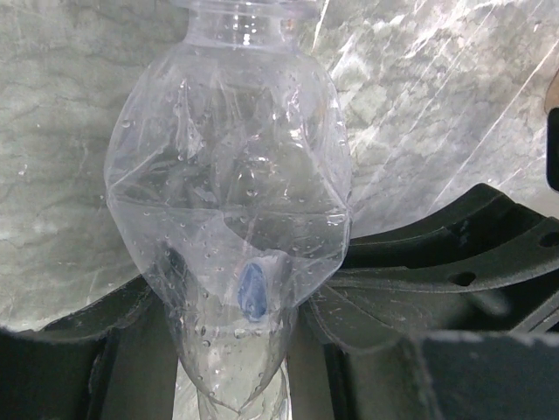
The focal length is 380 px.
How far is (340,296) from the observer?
0.099m

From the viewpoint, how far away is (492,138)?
0.270 metres

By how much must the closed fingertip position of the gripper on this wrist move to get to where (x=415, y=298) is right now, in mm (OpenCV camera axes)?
(69, 16, 2)

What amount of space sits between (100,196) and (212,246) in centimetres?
5.4

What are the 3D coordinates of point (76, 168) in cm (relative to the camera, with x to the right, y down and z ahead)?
(-6.6, -1.3, 11.7)

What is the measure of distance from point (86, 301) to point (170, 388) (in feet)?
0.182

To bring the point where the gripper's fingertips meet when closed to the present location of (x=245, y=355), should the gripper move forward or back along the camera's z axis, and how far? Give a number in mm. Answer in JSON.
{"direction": "back", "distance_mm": 45}

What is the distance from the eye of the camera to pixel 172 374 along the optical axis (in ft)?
0.368

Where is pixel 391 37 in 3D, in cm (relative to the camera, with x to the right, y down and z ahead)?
(5.0, -7.7, 17.2)

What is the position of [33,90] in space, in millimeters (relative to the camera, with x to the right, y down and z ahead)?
(-69, -34, 101)

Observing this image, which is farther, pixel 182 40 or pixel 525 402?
pixel 182 40

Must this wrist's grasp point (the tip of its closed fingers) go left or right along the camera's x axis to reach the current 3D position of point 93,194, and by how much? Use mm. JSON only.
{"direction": "left", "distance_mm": 47}

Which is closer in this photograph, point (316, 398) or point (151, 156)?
point (316, 398)

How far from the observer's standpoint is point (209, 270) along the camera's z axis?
0.320ft

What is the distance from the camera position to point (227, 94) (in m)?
0.107

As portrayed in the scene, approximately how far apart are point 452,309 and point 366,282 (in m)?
0.033

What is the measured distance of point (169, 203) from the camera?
10.1 centimetres

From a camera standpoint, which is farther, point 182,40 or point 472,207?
point 472,207

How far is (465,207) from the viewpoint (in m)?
0.187

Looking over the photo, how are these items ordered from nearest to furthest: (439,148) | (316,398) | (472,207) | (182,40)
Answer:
(316,398), (182,40), (472,207), (439,148)

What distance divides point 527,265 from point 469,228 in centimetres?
4.5

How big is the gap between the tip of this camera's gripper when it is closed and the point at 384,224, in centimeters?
12.4

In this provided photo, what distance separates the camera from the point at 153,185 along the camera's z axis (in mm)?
102

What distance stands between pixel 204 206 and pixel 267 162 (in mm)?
21

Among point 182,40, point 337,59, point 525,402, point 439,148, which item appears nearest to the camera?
point 525,402

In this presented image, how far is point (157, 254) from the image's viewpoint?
10.2 centimetres
